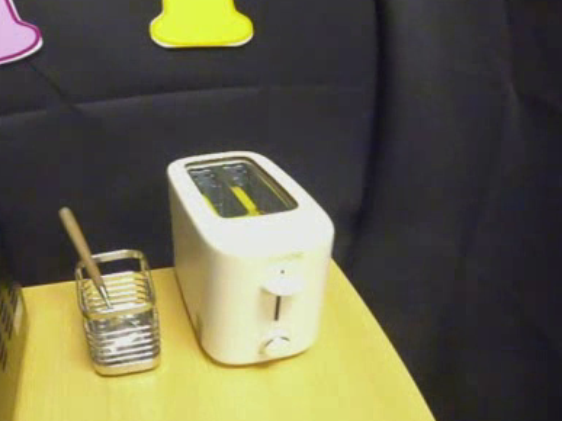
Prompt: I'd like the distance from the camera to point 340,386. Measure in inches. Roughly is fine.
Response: 17 in.

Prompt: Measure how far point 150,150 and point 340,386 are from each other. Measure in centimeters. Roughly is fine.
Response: 44 cm.

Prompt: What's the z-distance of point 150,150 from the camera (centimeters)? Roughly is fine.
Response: 65 cm.

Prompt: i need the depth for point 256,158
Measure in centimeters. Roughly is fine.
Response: 56 cm.

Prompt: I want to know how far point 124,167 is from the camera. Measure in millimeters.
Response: 646 mm.

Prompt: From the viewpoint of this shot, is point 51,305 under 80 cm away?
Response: Yes.

